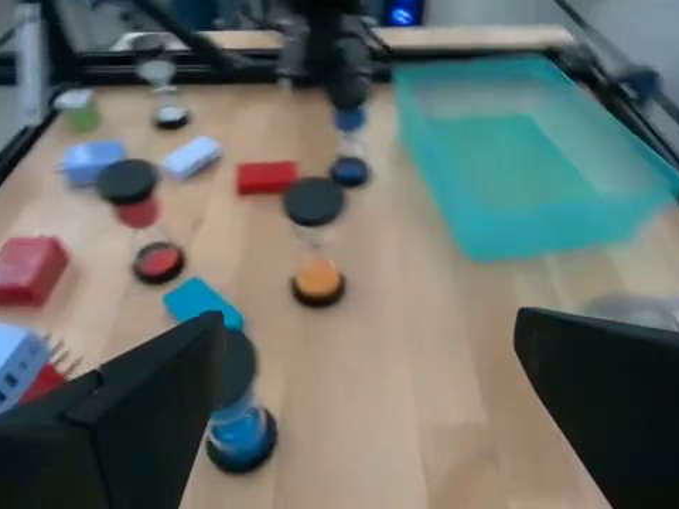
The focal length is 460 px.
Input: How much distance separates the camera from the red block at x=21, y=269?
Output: Approx. 37.1 centimetres
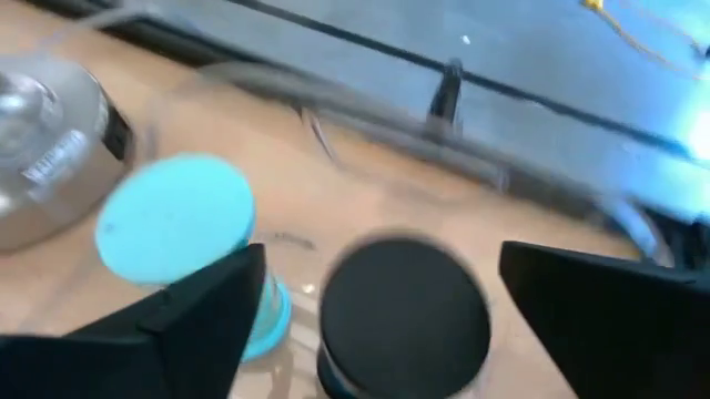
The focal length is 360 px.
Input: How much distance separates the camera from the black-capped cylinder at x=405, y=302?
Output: Approx. 9.7 centimetres
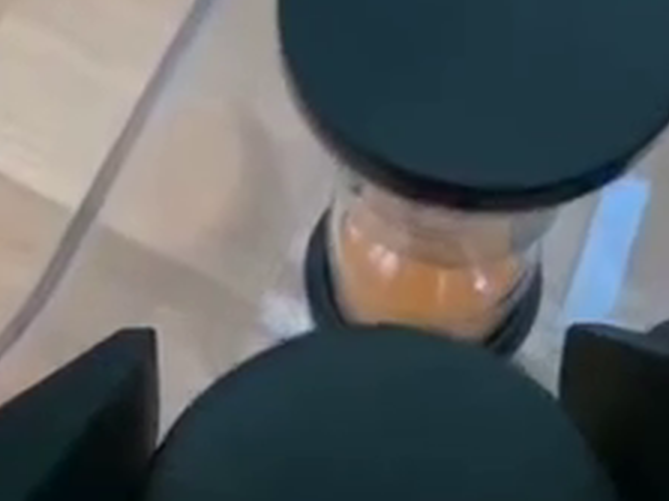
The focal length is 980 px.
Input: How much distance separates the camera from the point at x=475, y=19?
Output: Approx. 10.5 centimetres
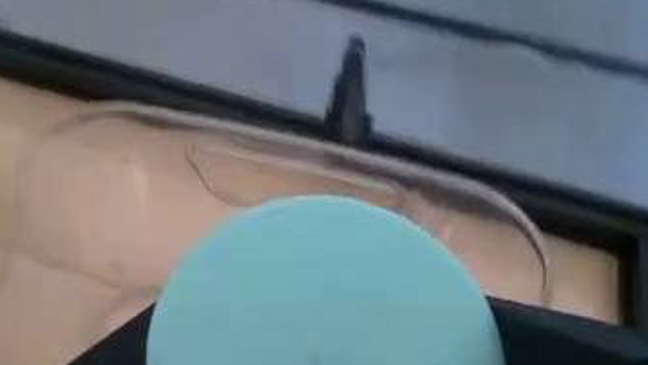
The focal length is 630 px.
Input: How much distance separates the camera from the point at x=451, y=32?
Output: Approx. 150.2 centimetres
